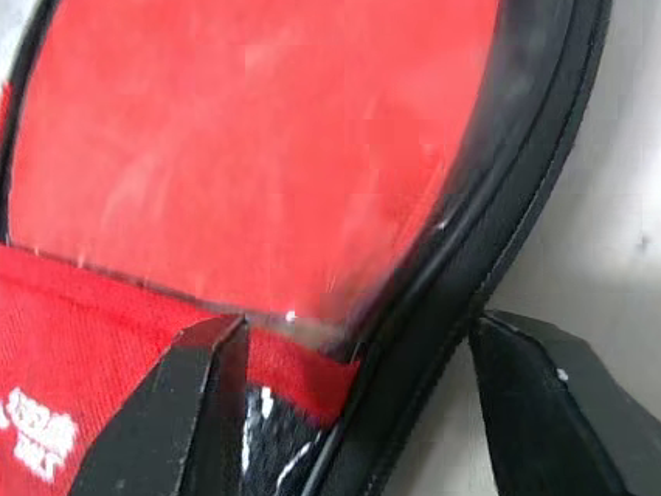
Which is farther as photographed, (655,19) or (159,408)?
(655,19)

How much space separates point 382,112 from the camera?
4.24 inches

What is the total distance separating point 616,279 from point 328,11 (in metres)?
0.072

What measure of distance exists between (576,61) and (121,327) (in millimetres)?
103

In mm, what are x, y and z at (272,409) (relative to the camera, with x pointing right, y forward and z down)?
(-10, 102, 27)

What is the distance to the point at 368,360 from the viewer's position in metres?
0.096

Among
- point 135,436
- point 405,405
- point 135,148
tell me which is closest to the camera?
point 135,436

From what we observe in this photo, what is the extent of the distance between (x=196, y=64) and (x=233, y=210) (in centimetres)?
3.9

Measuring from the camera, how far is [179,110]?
13.8 centimetres

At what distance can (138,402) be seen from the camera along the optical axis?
0.069 metres

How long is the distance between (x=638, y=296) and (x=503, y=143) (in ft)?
0.114

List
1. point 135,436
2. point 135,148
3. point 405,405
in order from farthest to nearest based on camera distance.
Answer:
point 135,148 > point 405,405 > point 135,436

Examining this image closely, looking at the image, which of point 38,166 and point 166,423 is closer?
point 166,423

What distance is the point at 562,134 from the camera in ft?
0.345

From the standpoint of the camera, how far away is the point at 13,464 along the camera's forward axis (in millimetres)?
138

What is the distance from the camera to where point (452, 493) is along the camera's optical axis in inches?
4.42

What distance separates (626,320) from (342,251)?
0.164 feet

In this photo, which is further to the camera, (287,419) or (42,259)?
(42,259)

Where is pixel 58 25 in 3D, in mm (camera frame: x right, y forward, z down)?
(-75, 163, -61)

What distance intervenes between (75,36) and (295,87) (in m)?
0.077

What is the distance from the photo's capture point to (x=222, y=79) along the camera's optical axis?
13.3 cm

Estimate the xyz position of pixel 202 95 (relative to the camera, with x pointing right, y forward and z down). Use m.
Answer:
(-0.029, 0.135, -0.034)

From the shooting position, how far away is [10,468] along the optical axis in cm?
13.9
